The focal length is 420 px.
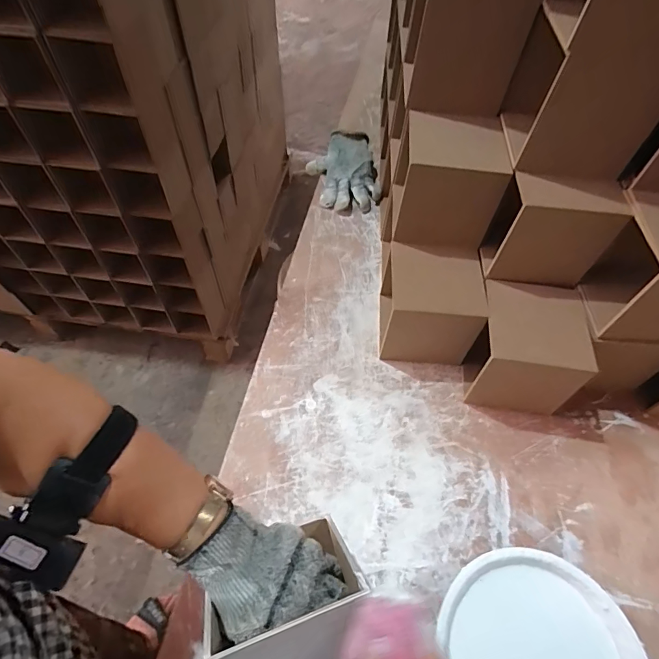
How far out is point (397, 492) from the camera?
464 mm

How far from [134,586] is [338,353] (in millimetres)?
870

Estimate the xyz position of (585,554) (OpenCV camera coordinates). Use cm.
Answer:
(26.7, 23.5, 43.8)

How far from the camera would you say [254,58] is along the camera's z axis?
4.103 ft

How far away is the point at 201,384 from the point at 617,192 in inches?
45.46

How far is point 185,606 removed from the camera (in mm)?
403

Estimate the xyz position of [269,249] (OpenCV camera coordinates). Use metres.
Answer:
(-0.233, -0.311, 1.648)

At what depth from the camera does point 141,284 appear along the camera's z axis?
42.56 inches

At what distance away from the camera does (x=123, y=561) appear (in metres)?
1.026

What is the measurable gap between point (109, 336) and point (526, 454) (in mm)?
1347

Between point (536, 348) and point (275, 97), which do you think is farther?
point (275, 97)

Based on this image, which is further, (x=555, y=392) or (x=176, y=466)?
(x=555, y=392)

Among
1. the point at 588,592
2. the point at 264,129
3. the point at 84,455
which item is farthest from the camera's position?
the point at 264,129

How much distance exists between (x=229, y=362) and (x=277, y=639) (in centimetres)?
113.5

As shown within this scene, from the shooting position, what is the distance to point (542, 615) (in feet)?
1.222

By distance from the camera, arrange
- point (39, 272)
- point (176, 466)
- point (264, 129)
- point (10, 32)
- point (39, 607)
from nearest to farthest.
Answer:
point (176, 466) < point (39, 607) < point (10, 32) < point (39, 272) < point (264, 129)

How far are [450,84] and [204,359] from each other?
44.39 inches

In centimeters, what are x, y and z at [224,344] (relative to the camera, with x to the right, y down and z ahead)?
(-31.5, 4.6, 127.5)

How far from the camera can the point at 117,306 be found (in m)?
1.198

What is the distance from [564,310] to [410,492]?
0.878 feet

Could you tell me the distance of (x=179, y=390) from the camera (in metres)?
1.290

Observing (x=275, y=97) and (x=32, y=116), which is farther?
(x=275, y=97)

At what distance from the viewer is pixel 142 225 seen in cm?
92.2
